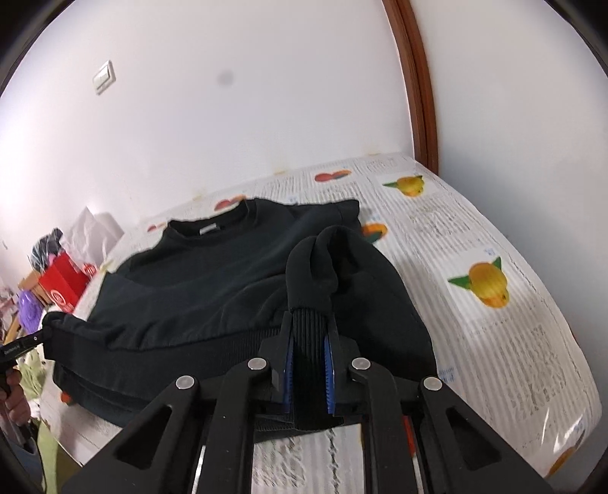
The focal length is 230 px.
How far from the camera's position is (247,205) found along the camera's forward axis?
0.386 meters

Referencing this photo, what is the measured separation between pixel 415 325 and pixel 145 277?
0.407 meters

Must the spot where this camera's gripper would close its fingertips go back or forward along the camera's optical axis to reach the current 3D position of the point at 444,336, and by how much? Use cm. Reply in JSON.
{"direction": "forward", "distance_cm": 4.3}

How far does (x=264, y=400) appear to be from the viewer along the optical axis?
0.205 ft

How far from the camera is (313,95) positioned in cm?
49.6

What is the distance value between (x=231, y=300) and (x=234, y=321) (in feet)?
0.102

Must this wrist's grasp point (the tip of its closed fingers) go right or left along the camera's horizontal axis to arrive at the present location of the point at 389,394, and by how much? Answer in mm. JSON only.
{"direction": "right", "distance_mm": 23}

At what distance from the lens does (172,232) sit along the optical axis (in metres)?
0.376

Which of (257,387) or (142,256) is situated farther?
(142,256)

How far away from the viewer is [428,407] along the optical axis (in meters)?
0.054

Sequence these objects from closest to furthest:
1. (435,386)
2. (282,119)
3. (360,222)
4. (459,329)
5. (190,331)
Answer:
(435,386)
(459,329)
(190,331)
(360,222)
(282,119)

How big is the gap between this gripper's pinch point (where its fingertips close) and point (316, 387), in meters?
0.045

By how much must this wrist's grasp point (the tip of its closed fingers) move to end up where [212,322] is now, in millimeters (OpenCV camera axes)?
(-102, 34, 90)

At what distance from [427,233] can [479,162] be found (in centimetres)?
26.8

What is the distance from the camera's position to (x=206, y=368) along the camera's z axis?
7.07 inches

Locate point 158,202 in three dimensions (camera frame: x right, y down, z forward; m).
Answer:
(-0.486, -0.164, 0.625)

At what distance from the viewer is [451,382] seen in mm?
140

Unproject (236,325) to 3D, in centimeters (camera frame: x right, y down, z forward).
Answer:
(-7.1, 6.8, 21.2)

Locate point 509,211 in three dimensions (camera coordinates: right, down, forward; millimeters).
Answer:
(374, -79, 319)

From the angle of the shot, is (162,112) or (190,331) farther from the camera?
(162,112)

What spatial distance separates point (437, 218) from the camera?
0.298 metres

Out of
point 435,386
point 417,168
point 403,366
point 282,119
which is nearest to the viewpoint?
point 435,386

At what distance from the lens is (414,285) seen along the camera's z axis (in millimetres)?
224

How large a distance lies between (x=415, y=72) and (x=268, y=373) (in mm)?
633

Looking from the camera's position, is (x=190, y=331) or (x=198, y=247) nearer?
(x=190, y=331)

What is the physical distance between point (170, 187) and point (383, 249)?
0.638 m

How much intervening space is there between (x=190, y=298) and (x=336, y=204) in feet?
0.781
